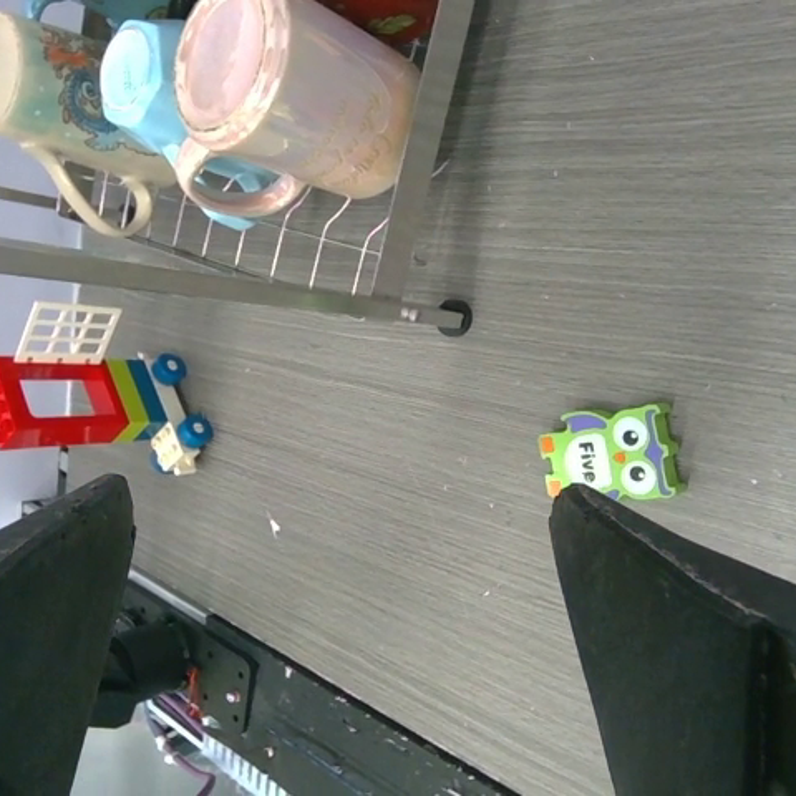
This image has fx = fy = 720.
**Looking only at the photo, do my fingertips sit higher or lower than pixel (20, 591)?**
Higher

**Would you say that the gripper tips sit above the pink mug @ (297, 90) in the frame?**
No

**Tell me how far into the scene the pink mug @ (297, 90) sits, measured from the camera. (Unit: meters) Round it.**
0.34 m

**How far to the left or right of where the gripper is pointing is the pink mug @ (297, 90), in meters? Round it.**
Left: 0.02 m

